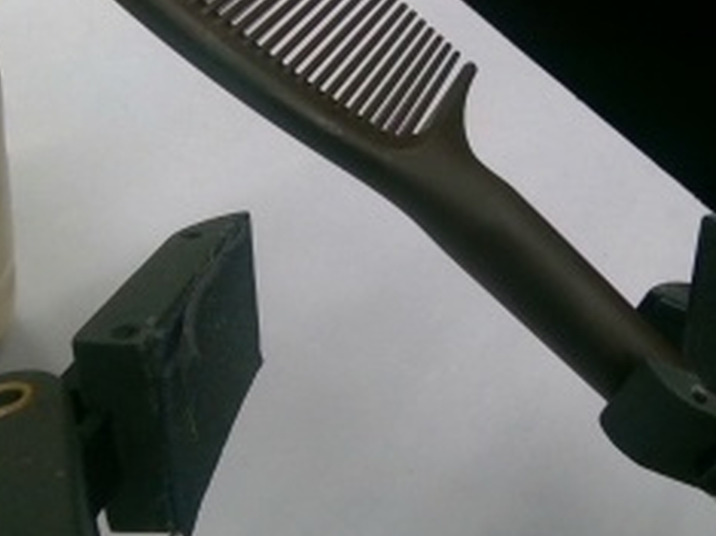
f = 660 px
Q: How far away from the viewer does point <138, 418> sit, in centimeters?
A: 7.2 centimeters.
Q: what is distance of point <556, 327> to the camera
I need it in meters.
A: 0.123 meters.
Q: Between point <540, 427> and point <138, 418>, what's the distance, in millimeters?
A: 225 millimeters.
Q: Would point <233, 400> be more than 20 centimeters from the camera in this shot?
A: No.
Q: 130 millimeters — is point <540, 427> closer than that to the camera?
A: No.
